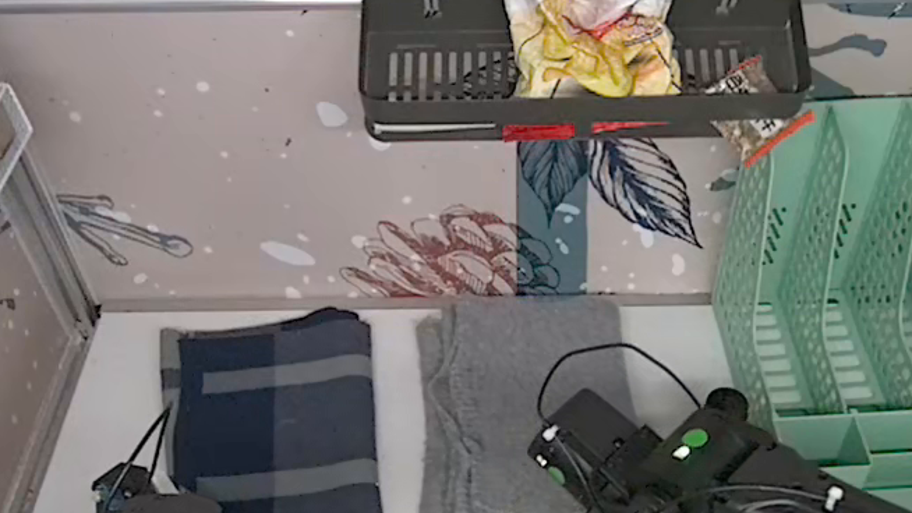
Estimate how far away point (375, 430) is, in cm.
110.9
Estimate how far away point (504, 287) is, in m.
1.272
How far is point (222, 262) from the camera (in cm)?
124.1
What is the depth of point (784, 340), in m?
1.197
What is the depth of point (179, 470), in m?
1.062
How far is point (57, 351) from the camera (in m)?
1.252
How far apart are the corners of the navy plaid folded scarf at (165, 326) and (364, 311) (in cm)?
22.9
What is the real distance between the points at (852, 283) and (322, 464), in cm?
65.5
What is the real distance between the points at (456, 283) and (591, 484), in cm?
63.2
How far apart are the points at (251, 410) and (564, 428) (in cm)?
54.1
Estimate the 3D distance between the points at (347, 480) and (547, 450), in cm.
42.0
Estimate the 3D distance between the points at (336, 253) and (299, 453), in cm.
28.3
